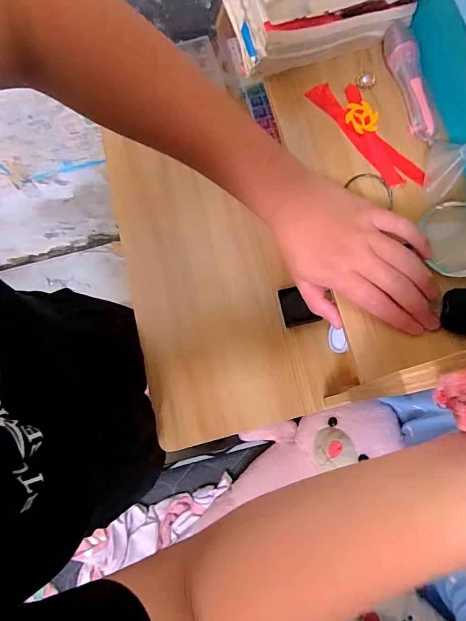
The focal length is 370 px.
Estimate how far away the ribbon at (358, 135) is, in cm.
41.2
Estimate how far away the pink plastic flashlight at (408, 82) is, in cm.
40.6
